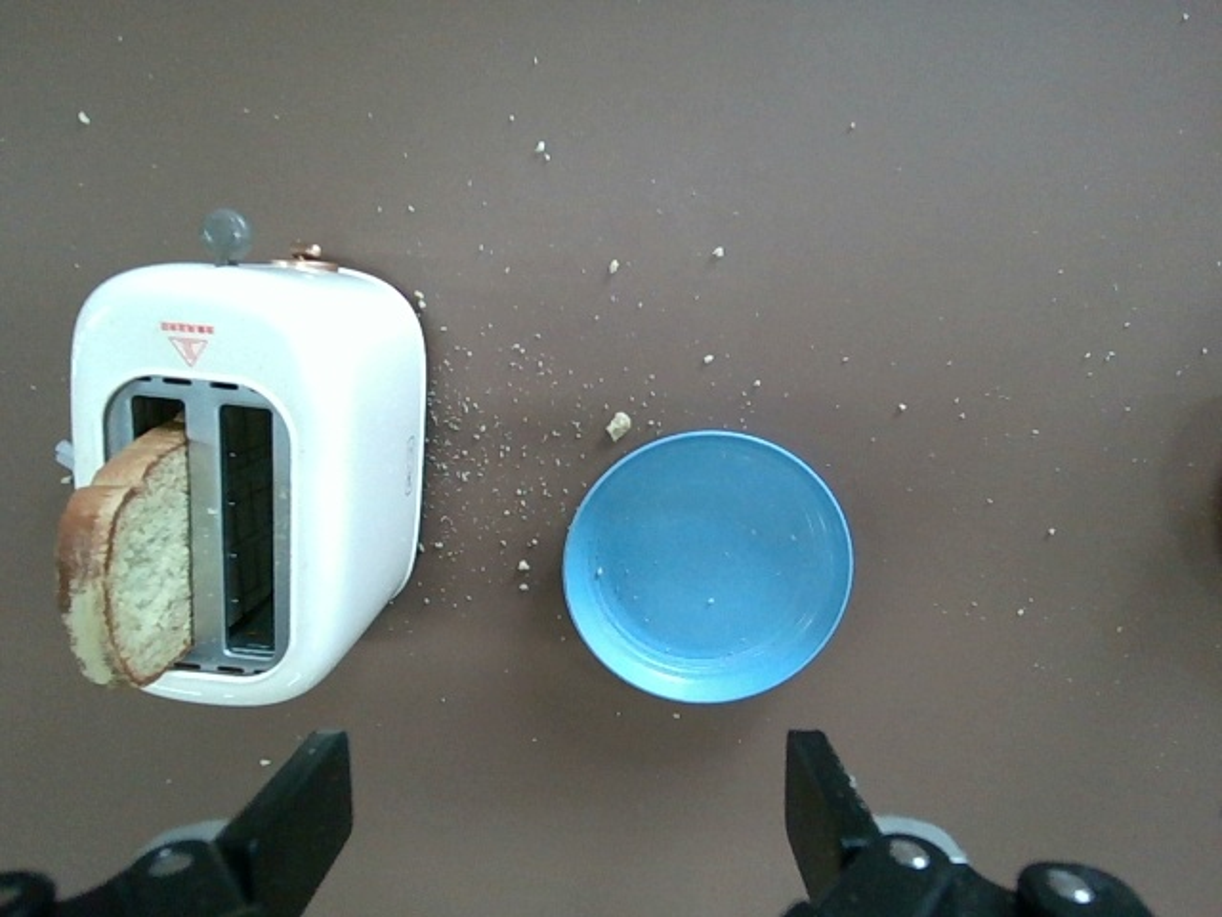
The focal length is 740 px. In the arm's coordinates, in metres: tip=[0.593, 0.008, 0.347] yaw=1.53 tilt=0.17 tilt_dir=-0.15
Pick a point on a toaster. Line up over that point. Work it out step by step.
Toaster: pixel (287, 362)
Going straight down, the gripper lands at: (610, 427)
Error right in the image ~ -0.142 m
Error up in the image ~ 0.065 m
Image right, in the arm's axes = (cos(yaw), sin(yaw)) = (cos(1.53), sin(1.53)) = (0.041, 0.999)
Image up, in the arm's axes = (-sin(yaw), cos(yaw)) = (-0.999, 0.041)
Move = error right * image right + error up * image up = -0.142 * (0.041, 0.999) + 0.065 * (-0.999, 0.041) = (-0.071, -0.139) m
Target = tip + move = (0.593, 0.008) + (-0.071, -0.139) = (0.522, -0.131) m
Length of the move = sqrt((-0.071)**2 + (-0.139)**2) = 0.156 m
Lined up before the move (within 0.02 m)? 0.156 >= 0.02, so no
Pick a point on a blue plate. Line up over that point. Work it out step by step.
Blue plate: pixel (711, 545)
Going straight down, the gripper lands at: (610, 427)
Error right in the image ~ 0.069 m
Error up in the image ~ -0.085 m
Image right, in the arm's axes = (cos(yaw), sin(yaw)) = (cos(1.53), sin(1.53)) = (0.041, 0.999)
Image up, in the arm's axes = (-sin(yaw), cos(yaw)) = (-0.999, 0.041)
Move = error right * image right + error up * image up = 0.069 * (0.041, 0.999) + (-0.085) * (-0.999, 0.041) = (0.088, 0.065) m
Target = tip + move = (0.593, 0.008) + (0.088, 0.065) = (0.681, 0.073) m
Length of the move = sqrt(0.088**2 + 0.065**2) = 0.109 m
Lined up before the move (within 0.02 m)? 0.109 >= 0.02, so no
